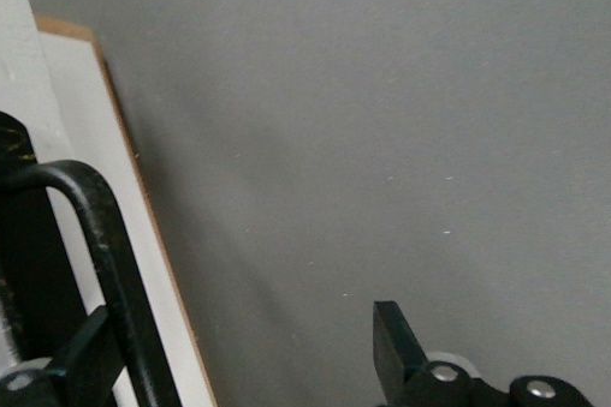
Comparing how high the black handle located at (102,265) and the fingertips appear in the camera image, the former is higher.
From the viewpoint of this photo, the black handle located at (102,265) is 5.0 inches away.
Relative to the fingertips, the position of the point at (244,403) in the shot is lower.
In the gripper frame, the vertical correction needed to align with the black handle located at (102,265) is 1.4 inches up.
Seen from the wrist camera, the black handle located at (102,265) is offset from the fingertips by 1.5 inches left.
